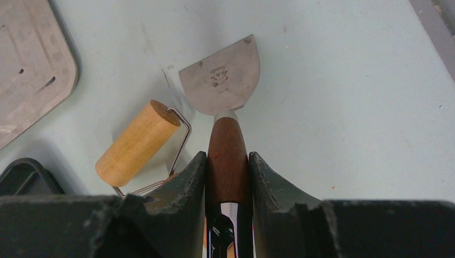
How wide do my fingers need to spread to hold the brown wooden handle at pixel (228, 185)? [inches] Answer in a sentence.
It measures about 0.8 inches.

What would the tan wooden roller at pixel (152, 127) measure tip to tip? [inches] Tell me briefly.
Maybe 3.7 inches.

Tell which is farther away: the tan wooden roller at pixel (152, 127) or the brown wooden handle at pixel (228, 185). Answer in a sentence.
The farther one is the tan wooden roller.

